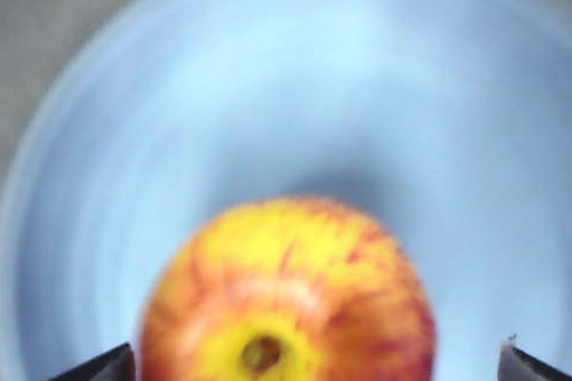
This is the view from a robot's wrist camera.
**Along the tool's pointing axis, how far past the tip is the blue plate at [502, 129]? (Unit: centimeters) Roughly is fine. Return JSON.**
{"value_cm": 6}

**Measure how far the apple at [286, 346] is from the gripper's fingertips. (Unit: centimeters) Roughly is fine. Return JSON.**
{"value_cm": 3}

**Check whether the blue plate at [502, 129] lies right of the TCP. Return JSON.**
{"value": true}

